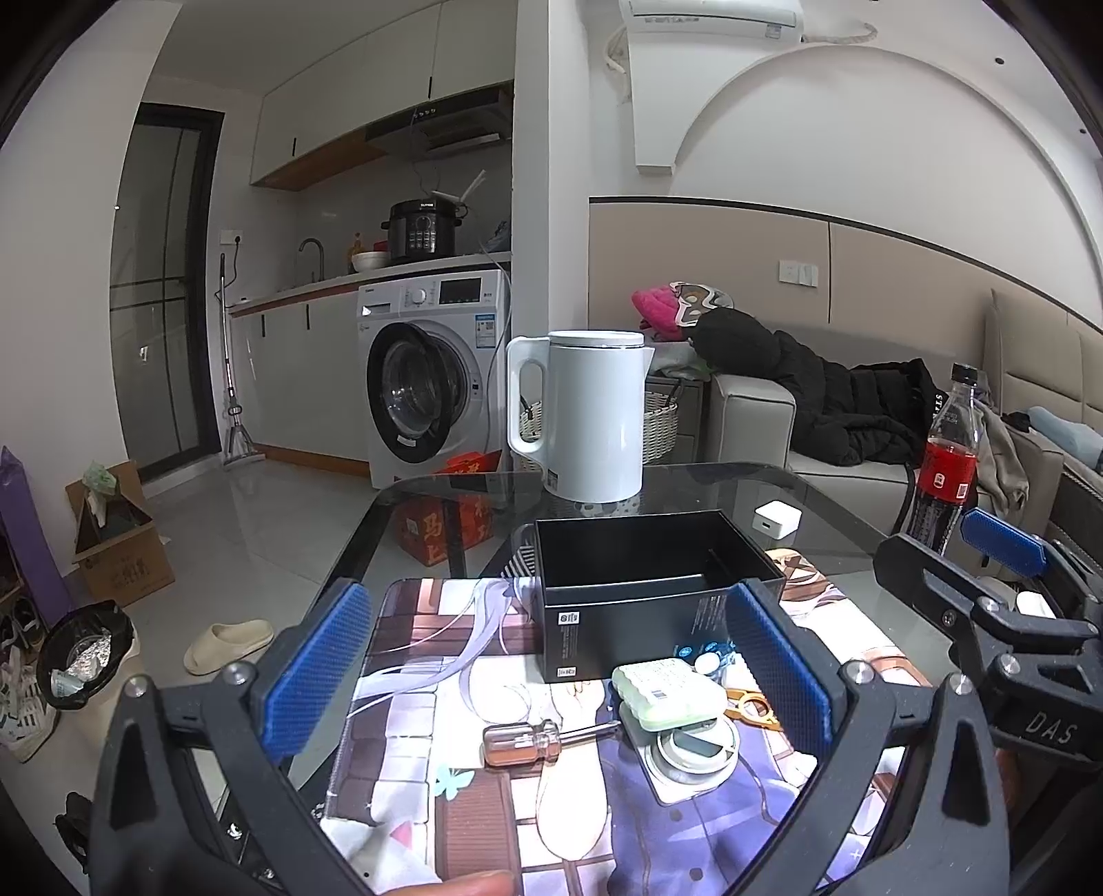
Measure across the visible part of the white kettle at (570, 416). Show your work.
True size ≈ 18.7 cm
Endpoints: (506, 415), (644, 418)
Size in pixels = √((644 − 506)² + (418 − 415)²) = 138 px
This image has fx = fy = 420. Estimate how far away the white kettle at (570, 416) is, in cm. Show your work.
Depth = focal length × true size / size in pixels = 420 × 18.7 / 138 = 56.9 cm
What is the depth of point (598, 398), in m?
0.53
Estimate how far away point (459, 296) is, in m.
1.27
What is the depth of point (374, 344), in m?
1.37
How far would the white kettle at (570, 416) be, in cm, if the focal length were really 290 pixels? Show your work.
Depth = focal length × true size / size in pixels = 290 × 18.7 / 138 = 39.3 cm
